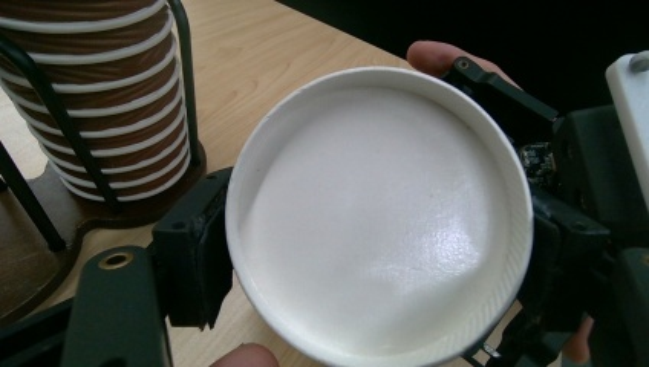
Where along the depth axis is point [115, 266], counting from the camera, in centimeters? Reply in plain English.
In camera coordinates, point [115, 266] has a depth of 6.5 cm.

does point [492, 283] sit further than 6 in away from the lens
no

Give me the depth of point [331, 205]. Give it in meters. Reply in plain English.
Point [331, 205] has a depth from the camera of 0.086 m.

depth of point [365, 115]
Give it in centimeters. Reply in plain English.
Seen from the camera, point [365, 115] lies at a depth of 8.8 cm.

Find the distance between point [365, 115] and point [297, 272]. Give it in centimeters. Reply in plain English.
The distance of point [365, 115] from point [297, 272] is about 4.4 cm.

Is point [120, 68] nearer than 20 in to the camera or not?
yes

